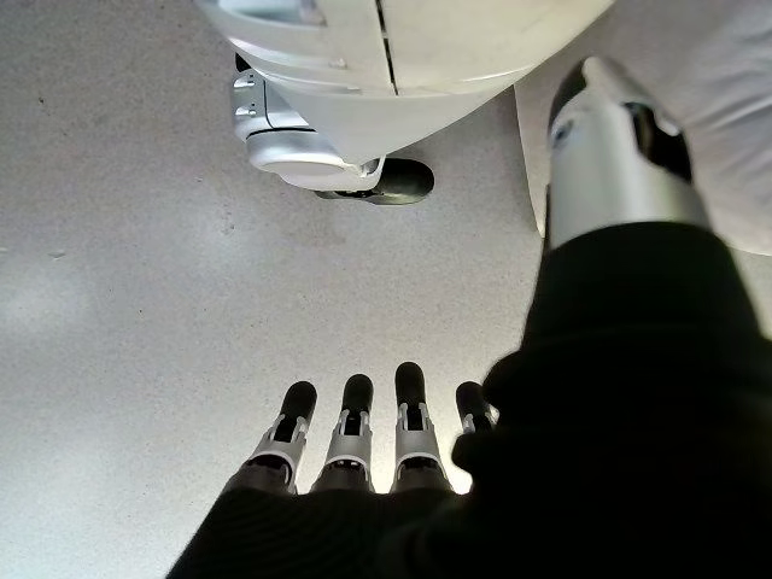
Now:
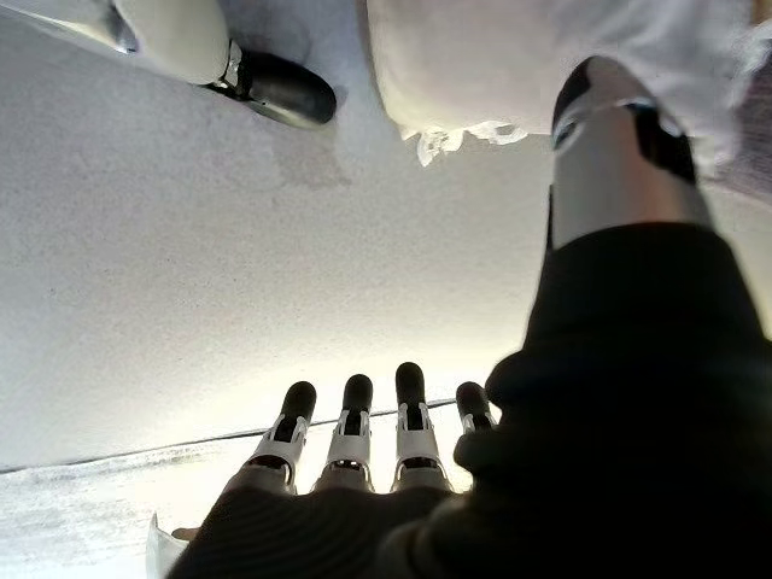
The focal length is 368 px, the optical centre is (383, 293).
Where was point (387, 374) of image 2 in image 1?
hidden
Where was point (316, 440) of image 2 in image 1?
hidden
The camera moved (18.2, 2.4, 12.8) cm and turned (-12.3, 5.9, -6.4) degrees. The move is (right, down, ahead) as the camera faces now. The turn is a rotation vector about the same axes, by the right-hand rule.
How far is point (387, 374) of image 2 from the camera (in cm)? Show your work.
In image 1: hidden, so can't triangulate
Depth by eye ~ 66.5 cm
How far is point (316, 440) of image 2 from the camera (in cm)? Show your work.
In image 1: hidden, so can't triangulate
Depth by eye ~ 70.8 cm
